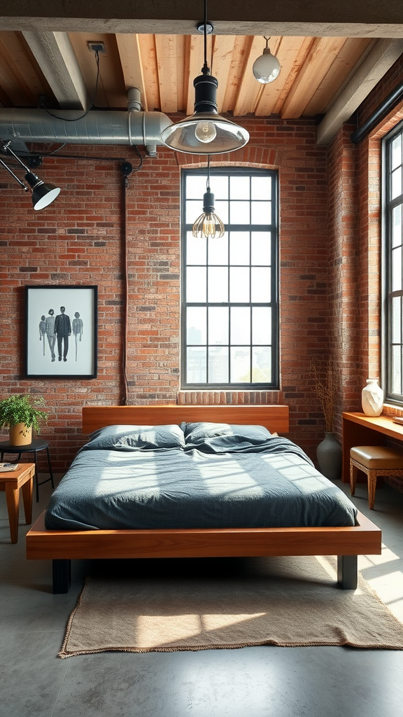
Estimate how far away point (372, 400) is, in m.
5.090
